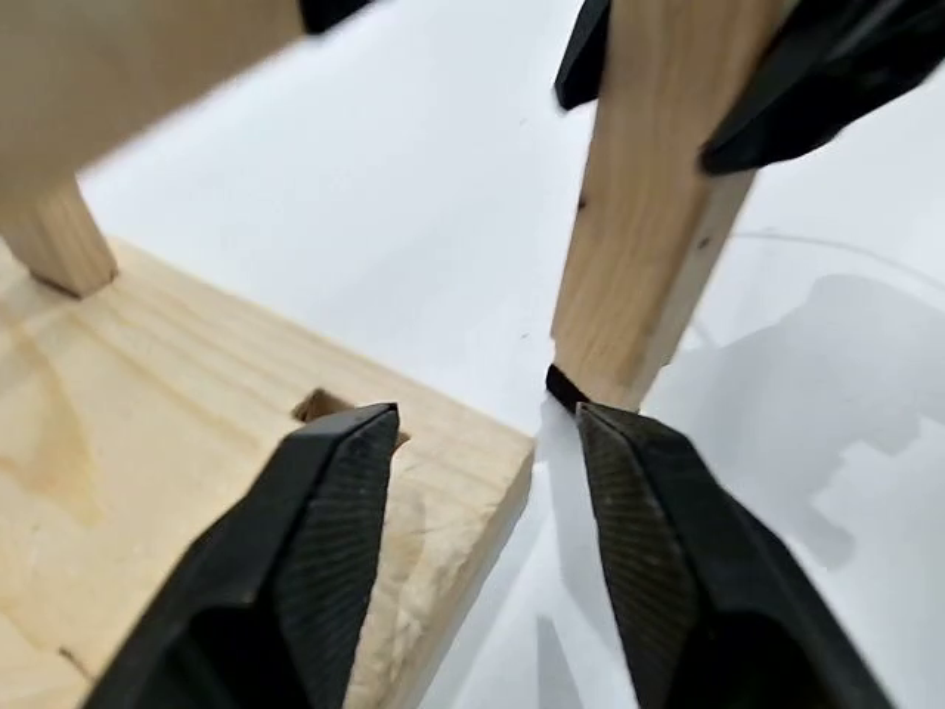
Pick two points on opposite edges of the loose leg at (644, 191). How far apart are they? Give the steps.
Physical size ≈ 3.8 cm
Edges: (584, 179), (737, 211)
Size in pixels = √((737 - 584)² + (211 - 179)²) = 156 px
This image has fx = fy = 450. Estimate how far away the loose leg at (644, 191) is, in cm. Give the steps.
Distance = focal length · physical size / size in pixels = 450 · 3.8 / 156 = 11.0 cm
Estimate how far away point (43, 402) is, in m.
0.141
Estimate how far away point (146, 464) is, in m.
0.127
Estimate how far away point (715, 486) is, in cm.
6.4
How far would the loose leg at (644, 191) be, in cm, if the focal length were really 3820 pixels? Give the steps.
Distance = focal length · physical size / size in pixels = 3820 · 3.8 / 156 = 93.1 cm
